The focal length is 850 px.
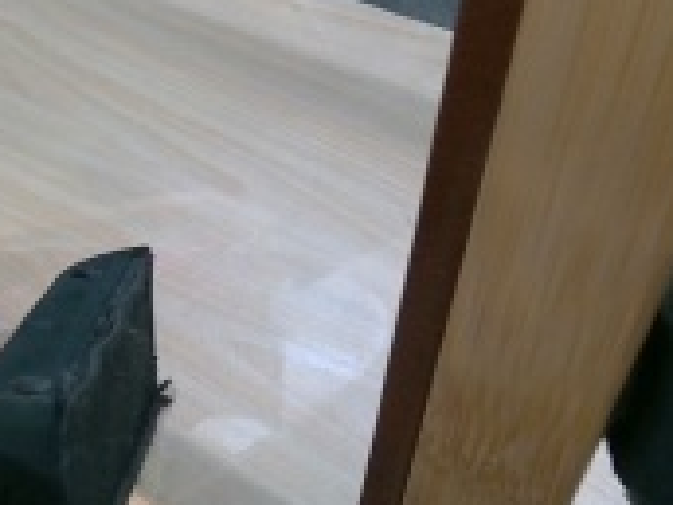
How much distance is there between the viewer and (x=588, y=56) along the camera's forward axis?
0.057 m

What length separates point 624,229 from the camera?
6.2cm

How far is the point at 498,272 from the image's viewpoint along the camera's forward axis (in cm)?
6.9

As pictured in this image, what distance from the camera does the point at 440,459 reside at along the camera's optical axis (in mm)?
99

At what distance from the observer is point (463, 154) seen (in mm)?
64

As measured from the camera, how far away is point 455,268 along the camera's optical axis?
7.1 cm

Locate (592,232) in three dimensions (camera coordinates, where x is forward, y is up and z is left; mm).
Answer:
(63, 1, -19)

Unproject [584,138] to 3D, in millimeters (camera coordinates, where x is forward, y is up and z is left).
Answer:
(59, 8, -17)

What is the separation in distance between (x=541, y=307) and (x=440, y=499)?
4.2cm

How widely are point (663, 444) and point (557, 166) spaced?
3.8 centimetres

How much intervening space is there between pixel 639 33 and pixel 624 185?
0.011 metres

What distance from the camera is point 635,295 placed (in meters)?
0.065

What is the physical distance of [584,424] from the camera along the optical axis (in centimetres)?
7.7

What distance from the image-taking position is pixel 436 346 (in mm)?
89

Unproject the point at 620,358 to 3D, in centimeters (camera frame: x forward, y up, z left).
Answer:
(6.9, -0.8, -2.3)
